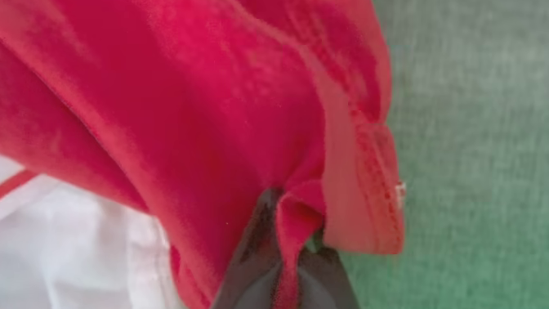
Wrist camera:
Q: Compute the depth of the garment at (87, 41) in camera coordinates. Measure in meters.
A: Roughly 0.098 m.
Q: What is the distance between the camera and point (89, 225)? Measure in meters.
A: Maybe 0.099 m.
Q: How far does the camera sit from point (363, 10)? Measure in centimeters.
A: Somewhere near 8.3 cm.
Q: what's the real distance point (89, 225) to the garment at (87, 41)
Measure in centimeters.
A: roughly 4.5 cm
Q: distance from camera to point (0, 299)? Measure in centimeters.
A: Point (0, 299) sits about 10.6 cm away.
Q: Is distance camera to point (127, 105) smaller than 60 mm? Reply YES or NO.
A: NO.
